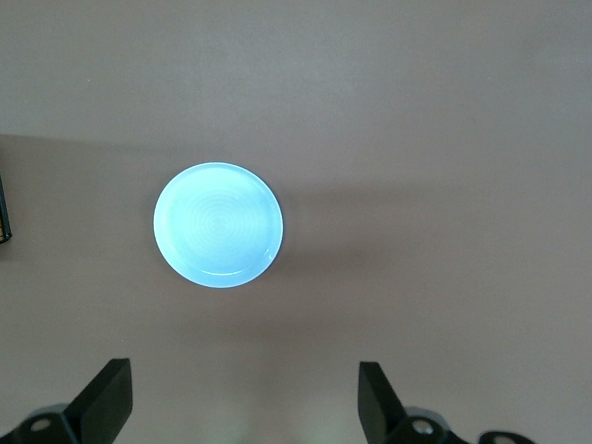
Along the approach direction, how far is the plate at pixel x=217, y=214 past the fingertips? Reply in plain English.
Roughly 40.7 centimetres ahead of the tips.
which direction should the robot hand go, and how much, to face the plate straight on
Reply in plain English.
You'd go 6.8 centimetres left and 3.6 centimetres up.
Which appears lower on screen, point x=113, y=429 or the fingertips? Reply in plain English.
In the image, point x=113, y=429 appears lower than the fingertips.
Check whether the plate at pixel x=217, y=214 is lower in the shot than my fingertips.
No.
